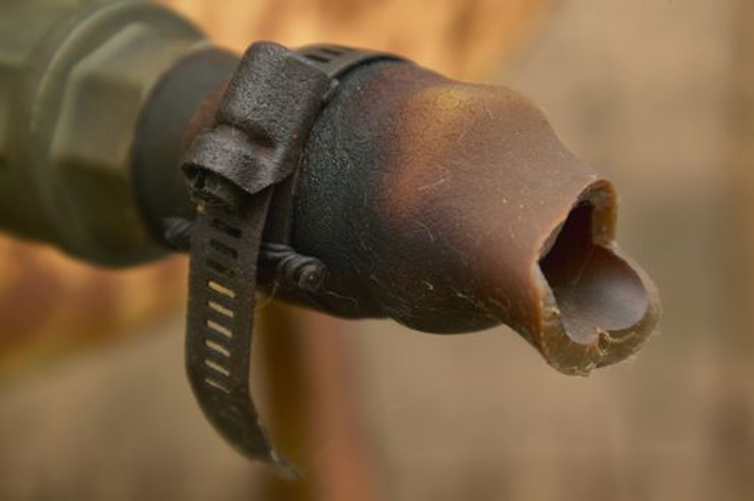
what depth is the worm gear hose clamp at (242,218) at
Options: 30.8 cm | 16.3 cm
30.8 cm
